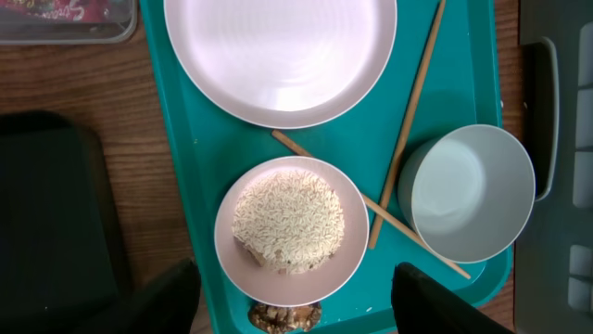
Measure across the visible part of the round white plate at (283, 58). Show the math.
Actual size ≈ 16.6 cm
Edge pixels: (182, 64), (385, 64)
Size in the image = 385 - 182 = 203 px
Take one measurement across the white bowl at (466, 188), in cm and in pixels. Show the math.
Actual size ≈ 11.3 cm
Edge pixels: (442, 137), (499, 252)
Size in the image = √((499 - 442)² + (252 - 137)²) = 128 px
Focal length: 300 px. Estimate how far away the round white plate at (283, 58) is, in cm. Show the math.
Distance from the camera = focal length · actual size / size in the image = 300 · 16.6 / 203 = 24.5 cm
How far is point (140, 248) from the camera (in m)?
0.261
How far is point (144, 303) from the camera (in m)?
0.064
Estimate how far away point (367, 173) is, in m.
0.283
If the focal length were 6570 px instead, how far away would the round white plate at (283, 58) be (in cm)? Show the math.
Distance from the camera = focal length · actual size / size in the image = 6570 · 16.6 / 203 = 537.3 cm
